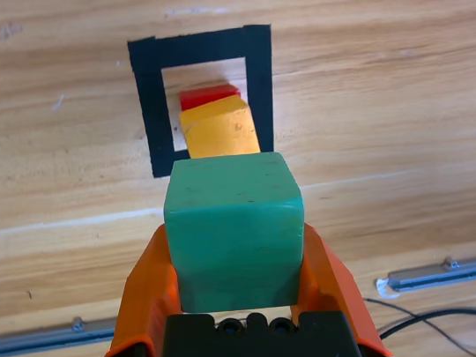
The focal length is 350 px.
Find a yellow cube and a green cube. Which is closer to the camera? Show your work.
Yellow cube: at (221, 132), depth ≈ 19.8 cm
Green cube: at (234, 229), depth ≈ 10.6 cm
Depths: 10.6 < 19.8
Closer to the camera: green cube
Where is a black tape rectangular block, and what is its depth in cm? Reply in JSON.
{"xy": [146, 106], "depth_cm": 26.2}
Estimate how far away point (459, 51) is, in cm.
27.0
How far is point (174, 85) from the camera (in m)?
0.258
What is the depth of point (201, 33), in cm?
24.4
